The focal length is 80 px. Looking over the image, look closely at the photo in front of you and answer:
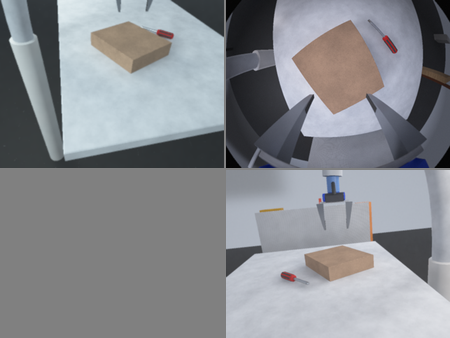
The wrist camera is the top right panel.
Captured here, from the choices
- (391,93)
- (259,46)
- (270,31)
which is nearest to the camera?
(391,93)

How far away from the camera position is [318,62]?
0.185m

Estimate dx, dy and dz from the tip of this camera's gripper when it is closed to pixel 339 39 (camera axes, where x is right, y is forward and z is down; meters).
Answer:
(0.001, 0.054, -0.122)

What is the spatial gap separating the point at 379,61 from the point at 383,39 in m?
0.077

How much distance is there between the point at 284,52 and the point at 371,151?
27.30 inches

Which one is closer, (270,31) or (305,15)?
(305,15)

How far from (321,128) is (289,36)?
1.310ft

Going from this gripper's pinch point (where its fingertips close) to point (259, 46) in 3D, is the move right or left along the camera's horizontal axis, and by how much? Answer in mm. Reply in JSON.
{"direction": "left", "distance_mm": 1427}

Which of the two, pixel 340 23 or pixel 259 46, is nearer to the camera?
pixel 340 23

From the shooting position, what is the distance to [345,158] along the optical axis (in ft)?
1.099

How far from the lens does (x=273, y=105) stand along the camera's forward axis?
1.231 meters

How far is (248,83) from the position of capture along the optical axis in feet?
3.431

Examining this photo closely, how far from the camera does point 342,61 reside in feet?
0.611

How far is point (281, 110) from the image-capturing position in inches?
49.83

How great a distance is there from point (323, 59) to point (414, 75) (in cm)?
41.0

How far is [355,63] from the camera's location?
0.189 m

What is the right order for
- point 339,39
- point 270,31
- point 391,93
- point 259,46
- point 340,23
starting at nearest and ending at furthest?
point 339,39
point 340,23
point 391,93
point 270,31
point 259,46

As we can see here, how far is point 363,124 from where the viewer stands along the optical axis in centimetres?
33.0

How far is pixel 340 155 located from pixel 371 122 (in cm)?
30.6

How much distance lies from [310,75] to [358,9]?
260 millimetres

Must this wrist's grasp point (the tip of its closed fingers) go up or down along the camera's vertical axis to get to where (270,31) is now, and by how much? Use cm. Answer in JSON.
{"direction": "up", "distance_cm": 89.5}

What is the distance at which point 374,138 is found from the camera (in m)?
0.441

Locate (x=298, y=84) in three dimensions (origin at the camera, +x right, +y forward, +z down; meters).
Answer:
(-0.139, 0.255, 0.001)

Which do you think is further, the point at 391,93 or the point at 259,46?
the point at 259,46

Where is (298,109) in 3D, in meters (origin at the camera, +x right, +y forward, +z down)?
(-0.042, 0.073, 0.027)

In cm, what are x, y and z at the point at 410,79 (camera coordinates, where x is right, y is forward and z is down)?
(33.8, 25.8, -2.1)

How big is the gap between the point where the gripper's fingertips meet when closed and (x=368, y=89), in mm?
129
